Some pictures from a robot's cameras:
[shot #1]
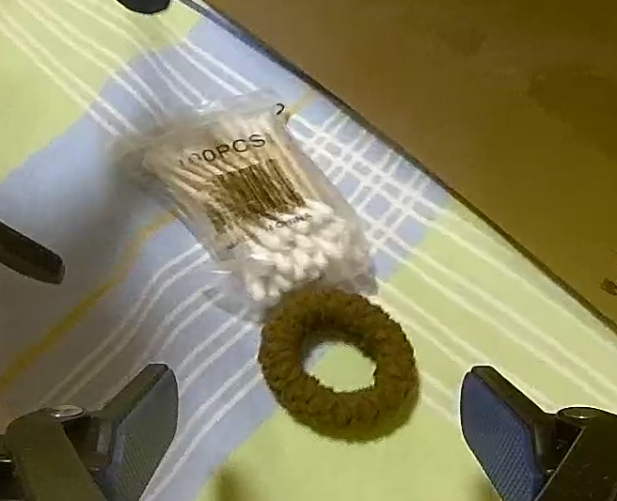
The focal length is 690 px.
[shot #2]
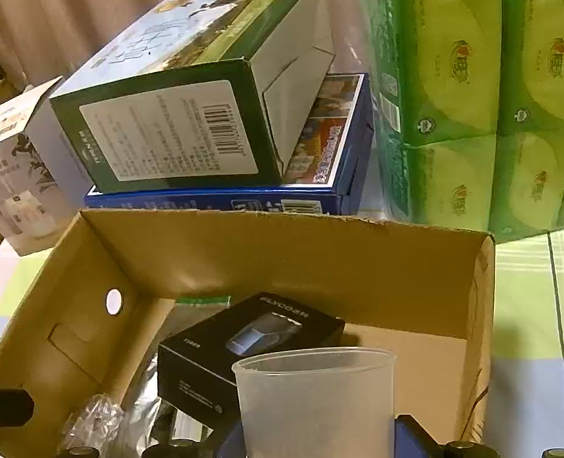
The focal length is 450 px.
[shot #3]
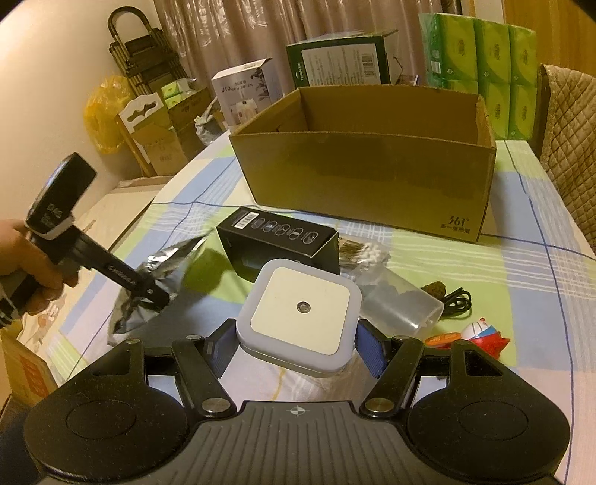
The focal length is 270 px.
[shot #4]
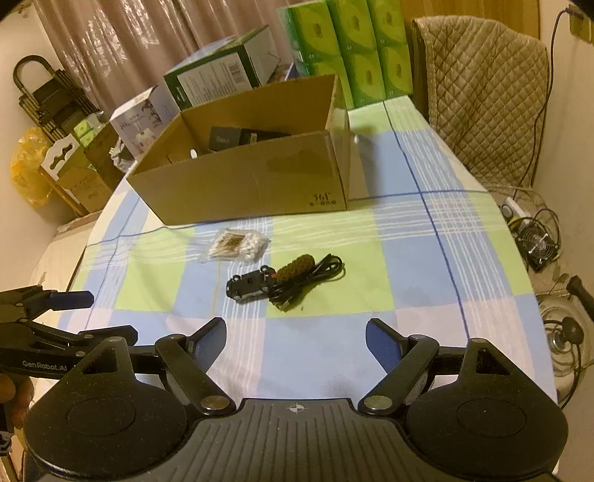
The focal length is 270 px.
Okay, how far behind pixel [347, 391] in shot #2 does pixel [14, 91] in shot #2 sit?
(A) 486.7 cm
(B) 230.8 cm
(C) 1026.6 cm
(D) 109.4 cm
D
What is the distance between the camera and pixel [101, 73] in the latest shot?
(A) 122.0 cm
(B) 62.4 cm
A
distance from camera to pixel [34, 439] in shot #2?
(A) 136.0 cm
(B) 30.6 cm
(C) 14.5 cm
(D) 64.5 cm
B
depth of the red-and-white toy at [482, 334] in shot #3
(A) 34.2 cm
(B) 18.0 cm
B
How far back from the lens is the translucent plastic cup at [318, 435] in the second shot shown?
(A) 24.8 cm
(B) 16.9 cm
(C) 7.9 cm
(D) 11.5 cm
D
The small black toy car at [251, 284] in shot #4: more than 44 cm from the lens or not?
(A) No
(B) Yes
A
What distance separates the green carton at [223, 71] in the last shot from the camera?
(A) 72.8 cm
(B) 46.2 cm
B
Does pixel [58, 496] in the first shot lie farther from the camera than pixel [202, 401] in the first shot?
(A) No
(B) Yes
A
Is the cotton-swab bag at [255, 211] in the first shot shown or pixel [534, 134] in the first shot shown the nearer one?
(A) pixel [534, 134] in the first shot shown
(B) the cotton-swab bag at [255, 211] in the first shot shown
A
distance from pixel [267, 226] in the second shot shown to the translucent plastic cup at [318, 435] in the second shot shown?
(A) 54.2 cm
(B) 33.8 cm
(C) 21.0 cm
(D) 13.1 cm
C
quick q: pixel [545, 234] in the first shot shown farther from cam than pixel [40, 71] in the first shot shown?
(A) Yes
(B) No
B
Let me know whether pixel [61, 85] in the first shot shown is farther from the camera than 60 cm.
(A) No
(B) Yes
A
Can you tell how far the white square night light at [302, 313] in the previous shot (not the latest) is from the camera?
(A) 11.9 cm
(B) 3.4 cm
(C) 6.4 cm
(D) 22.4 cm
A
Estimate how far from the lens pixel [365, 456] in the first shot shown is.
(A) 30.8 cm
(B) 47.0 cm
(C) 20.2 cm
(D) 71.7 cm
C
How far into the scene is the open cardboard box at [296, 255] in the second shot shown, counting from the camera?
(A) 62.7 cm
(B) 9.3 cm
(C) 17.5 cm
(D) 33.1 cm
D
